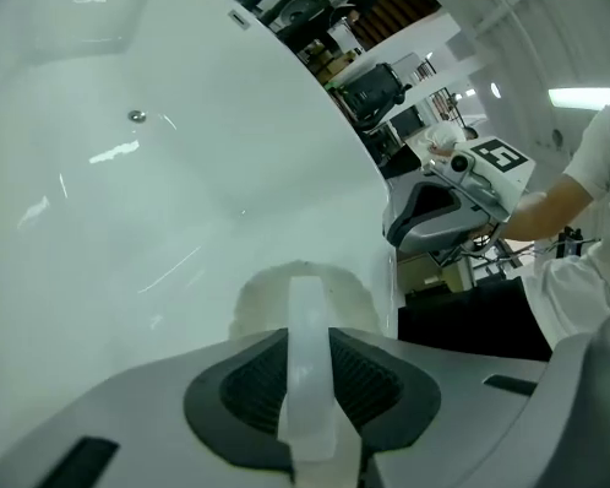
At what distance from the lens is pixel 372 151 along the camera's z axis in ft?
6.974

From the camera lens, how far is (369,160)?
1.649ft

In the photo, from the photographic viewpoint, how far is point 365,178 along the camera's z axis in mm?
528

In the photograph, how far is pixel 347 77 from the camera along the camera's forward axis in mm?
2313

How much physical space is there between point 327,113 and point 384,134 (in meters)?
2.429

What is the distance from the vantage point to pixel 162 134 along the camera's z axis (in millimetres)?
492

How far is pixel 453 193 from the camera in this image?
15.8cm

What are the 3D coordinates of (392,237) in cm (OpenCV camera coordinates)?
(6.9, -0.5, 13.8)

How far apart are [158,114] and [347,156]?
703mm

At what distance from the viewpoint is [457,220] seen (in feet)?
0.449

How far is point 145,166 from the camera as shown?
1.403ft

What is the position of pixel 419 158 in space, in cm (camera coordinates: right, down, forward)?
(131.7, -97.7, 181.9)

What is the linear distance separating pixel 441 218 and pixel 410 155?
2319mm

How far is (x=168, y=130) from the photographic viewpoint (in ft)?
1.683

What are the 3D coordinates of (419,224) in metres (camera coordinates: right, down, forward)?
(0.091, -0.015, 0.134)

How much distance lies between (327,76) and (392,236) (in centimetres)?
338.0
